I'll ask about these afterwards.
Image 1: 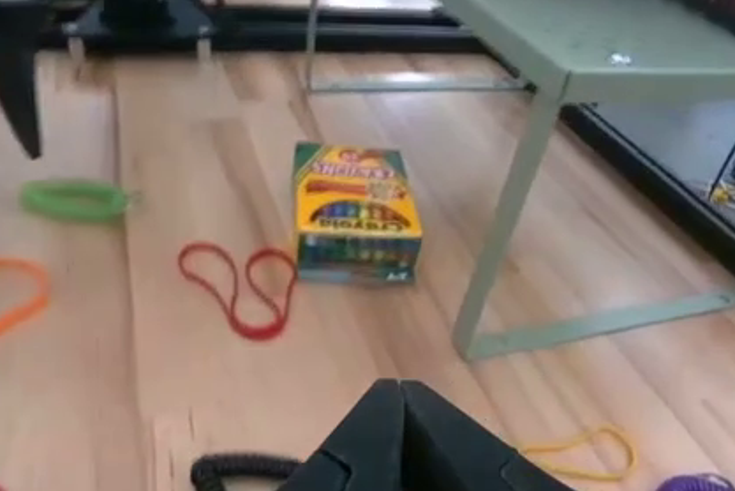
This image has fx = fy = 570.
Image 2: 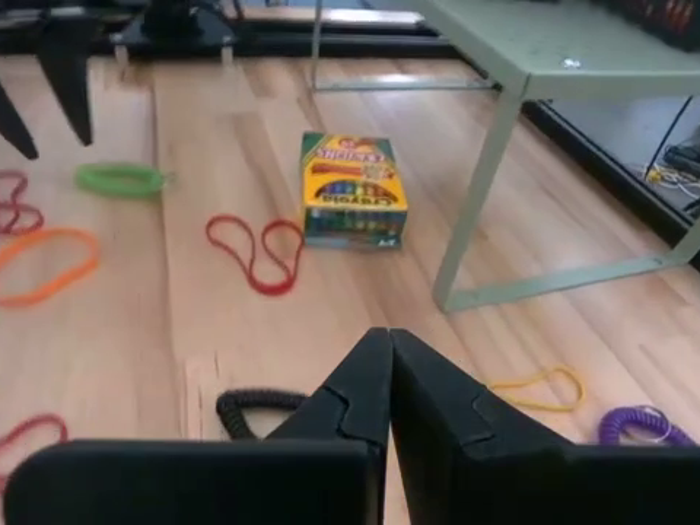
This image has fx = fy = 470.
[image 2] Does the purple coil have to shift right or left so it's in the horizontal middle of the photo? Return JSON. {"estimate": "left"}
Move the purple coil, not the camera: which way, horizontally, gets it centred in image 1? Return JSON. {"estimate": "left"}
